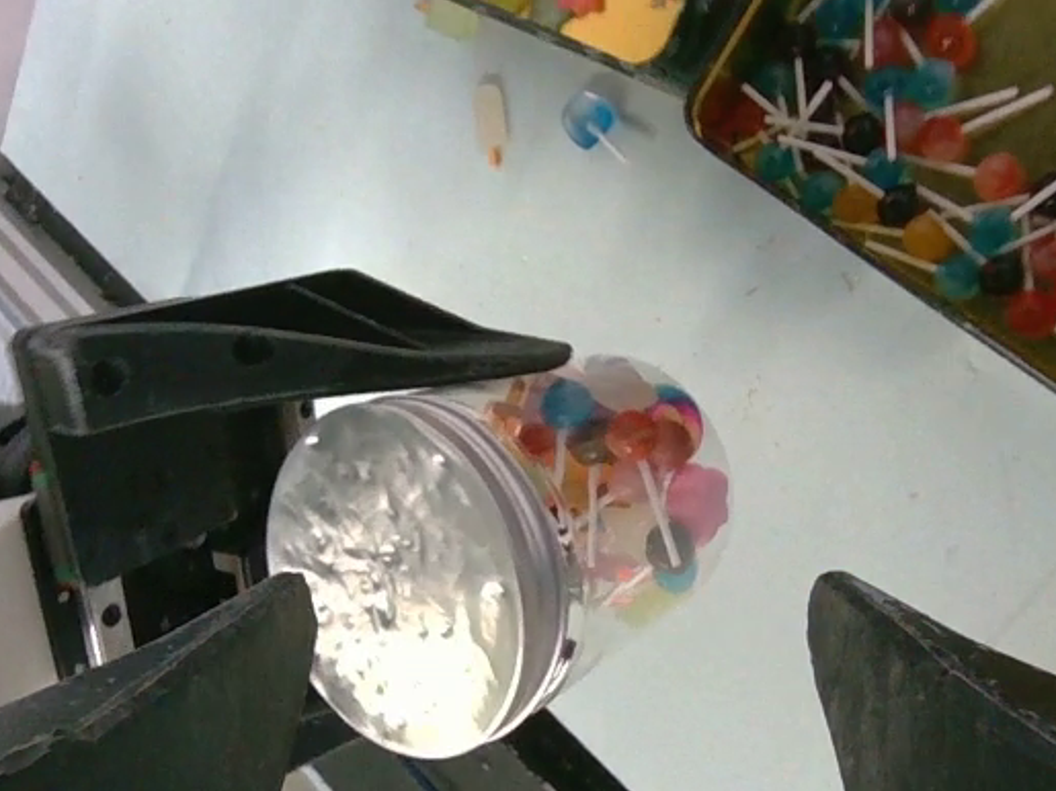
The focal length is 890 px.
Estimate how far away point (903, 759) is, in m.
0.107
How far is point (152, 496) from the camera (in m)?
0.213
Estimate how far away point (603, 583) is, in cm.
18.4
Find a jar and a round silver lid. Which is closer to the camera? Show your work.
Jar: at (497, 529), depth ≈ 17.1 cm
Round silver lid: at (392, 533), depth ≈ 19.2 cm
Comparison: 17.1 < 19.2
Closer to the camera: jar
